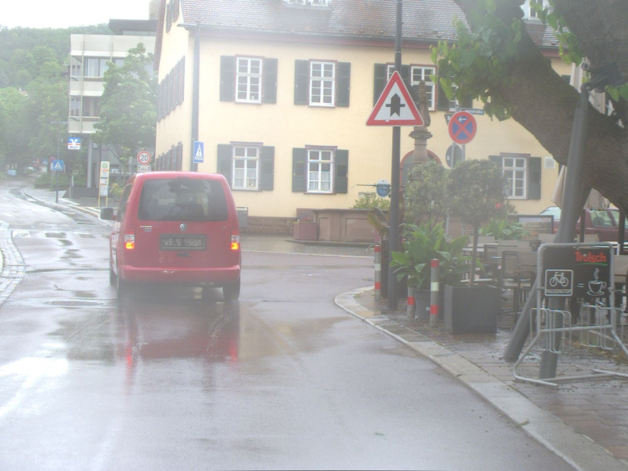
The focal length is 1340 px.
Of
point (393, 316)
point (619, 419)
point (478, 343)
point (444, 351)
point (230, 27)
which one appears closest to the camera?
point (619, 419)

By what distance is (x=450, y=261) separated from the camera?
15.0 metres

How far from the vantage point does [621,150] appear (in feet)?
37.3

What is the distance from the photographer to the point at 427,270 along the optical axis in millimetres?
16058

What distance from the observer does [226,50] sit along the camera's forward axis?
154 feet

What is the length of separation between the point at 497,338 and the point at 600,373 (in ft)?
9.30

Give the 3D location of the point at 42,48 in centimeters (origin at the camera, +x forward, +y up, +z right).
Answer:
(3546, 488, -715)

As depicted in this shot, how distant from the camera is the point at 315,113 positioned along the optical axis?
47.5 metres

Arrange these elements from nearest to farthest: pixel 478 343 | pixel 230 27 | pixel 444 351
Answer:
pixel 444 351, pixel 478 343, pixel 230 27

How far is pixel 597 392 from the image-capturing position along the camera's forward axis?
10.5 m

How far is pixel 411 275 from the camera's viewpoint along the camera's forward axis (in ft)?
53.5

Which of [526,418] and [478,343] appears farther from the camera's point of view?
[478,343]

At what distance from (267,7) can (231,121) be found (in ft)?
14.4

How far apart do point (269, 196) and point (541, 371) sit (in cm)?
3567

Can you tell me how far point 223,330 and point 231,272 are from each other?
832 mm

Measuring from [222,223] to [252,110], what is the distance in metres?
29.1

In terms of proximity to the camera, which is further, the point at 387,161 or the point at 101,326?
the point at 387,161

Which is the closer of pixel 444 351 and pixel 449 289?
pixel 444 351

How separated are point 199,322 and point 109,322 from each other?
121cm

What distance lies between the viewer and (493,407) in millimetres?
9918

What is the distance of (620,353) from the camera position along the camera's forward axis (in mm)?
10968

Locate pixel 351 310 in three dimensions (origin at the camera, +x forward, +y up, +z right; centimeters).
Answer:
(1823, -101, 51)

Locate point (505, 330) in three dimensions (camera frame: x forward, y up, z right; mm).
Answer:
(14669, -1026, 2087)
